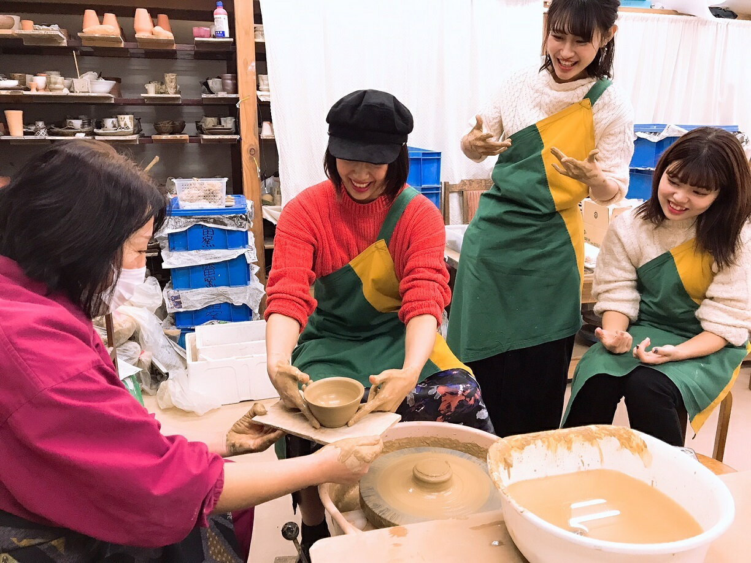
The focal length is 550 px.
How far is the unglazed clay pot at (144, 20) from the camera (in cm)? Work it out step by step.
Edge pixels: (144, 8), (144, 36)
Physical span ~ 18.0 cm
Apparent span = 36 - 8 = 28 px
Depth = focal length * physical span / apparent span = 550 * 18.0 / 28 = 353.6 cm
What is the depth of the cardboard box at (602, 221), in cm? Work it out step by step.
Edge pixels: (632, 199), (591, 244)
Physical span ~ 36.1 cm
Apparent span = sqrt((632 - 591)**2 + (244 - 199)**2) = 61 px
Depth = focal length * physical span / apparent span = 550 * 36.1 / 61 = 325.5 cm
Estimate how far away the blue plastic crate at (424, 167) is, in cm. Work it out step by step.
Edge pixels: (420, 148), (420, 187)
Physical span ~ 26.0 cm
Apparent span = 187 - 148 = 39 px
Depth = focal length * physical span / apparent span = 550 * 26.0 / 39 = 366.7 cm
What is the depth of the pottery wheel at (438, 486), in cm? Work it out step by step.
Edge pixels: (359, 500), (492, 482)
Physical span ~ 30.1 cm
Apparent span = sqrt((492 - 359)**2 + (500 - 482)**2) = 134 px
Depth = focal length * physical span / apparent span = 550 * 30.1 / 134 = 123.5 cm
